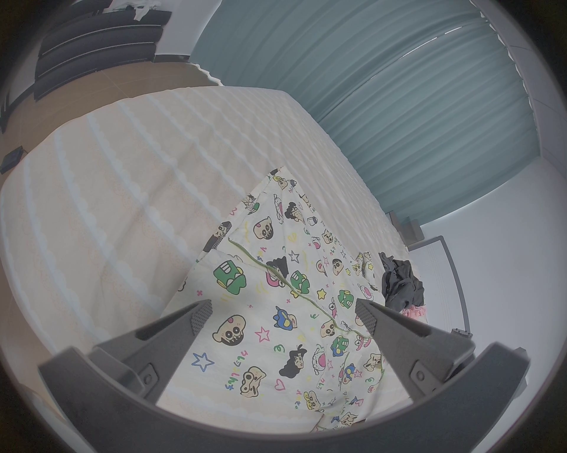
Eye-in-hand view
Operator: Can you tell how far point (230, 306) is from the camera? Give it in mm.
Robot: 189 millimeters
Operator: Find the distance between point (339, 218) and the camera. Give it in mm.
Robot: 528 millimeters
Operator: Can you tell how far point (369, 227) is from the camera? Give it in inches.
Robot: 29 inches
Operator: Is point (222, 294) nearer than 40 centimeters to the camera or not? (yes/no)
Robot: yes
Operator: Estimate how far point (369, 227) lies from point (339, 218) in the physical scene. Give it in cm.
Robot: 34 centimeters
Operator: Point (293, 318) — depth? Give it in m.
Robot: 0.24 meters
